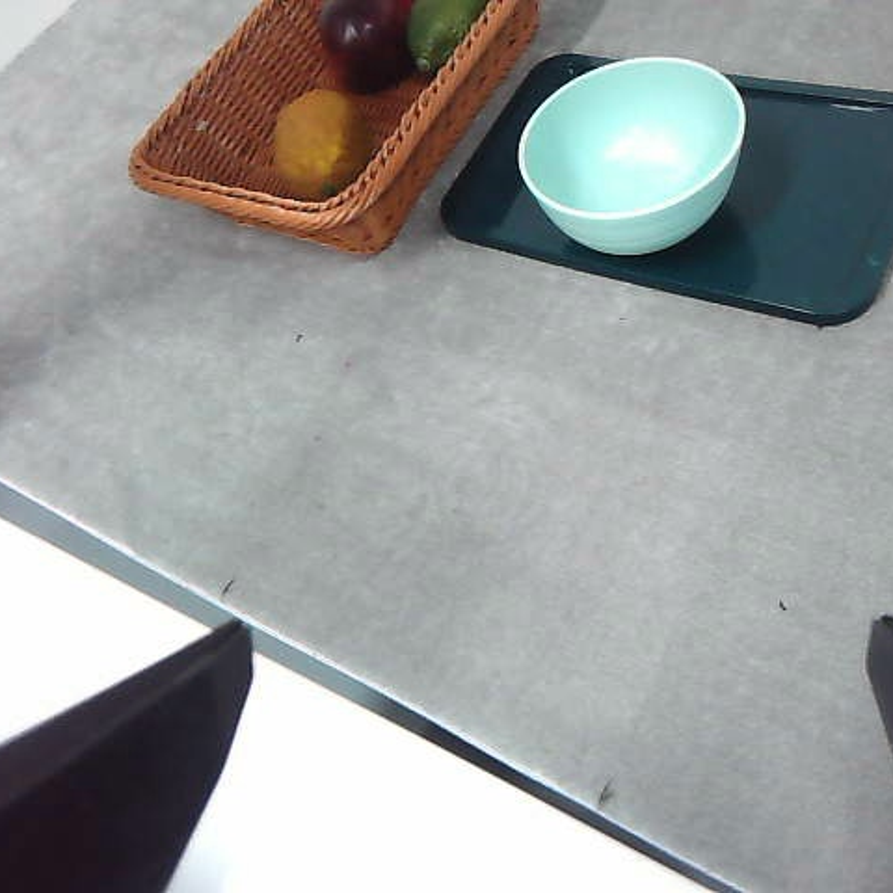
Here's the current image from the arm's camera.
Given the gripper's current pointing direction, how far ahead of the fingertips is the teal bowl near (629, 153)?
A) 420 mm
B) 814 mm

A)

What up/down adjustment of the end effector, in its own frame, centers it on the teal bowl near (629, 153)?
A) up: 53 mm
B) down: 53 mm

A)

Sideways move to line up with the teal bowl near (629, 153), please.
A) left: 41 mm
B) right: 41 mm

B)

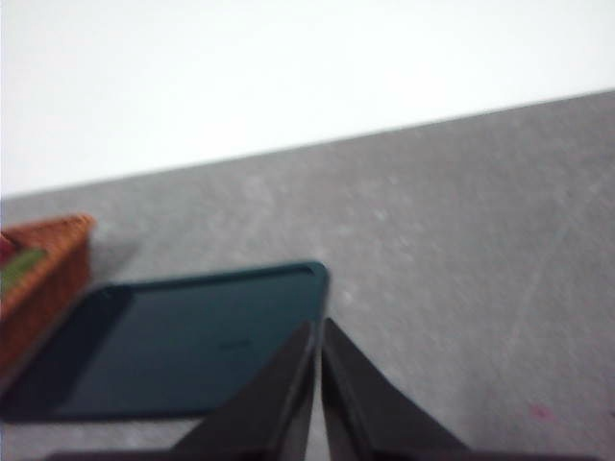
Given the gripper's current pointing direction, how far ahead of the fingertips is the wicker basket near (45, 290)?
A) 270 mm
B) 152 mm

A)

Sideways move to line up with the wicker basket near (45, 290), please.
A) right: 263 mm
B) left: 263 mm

B)

